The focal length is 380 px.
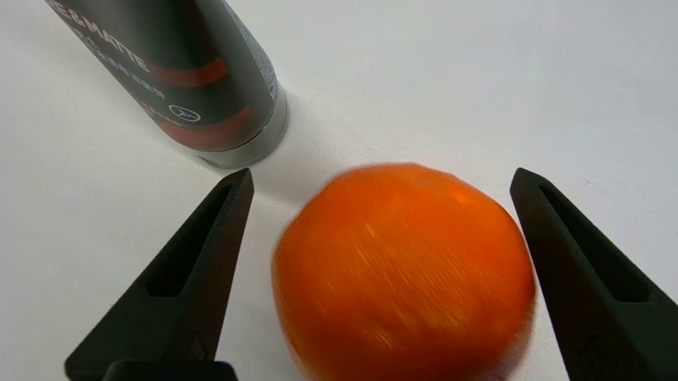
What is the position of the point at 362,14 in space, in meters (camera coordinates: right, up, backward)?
(0.012, 0.091, -0.198)

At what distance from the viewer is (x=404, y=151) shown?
178mm

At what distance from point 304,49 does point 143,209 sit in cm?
11.0

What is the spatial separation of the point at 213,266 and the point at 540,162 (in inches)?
5.94

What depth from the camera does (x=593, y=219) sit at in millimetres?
165

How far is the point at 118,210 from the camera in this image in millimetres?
178

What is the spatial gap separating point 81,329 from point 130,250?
38 mm

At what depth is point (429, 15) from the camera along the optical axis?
0.196 meters

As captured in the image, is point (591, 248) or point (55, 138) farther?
point (55, 138)

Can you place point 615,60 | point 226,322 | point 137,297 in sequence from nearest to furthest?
point 137,297
point 226,322
point 615,60

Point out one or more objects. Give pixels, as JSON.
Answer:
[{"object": "orange", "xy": [404, 278]}, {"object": "tube", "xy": [185, 70]}]

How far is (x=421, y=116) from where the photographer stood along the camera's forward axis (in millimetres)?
182

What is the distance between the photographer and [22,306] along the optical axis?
16.9cm

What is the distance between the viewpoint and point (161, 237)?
6.84 inches

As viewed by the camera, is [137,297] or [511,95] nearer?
[137,297]

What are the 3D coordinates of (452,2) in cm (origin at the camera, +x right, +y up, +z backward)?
(5.9, 9.7, -19.7)

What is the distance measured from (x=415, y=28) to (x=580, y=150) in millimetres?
99

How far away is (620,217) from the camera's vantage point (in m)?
0.165
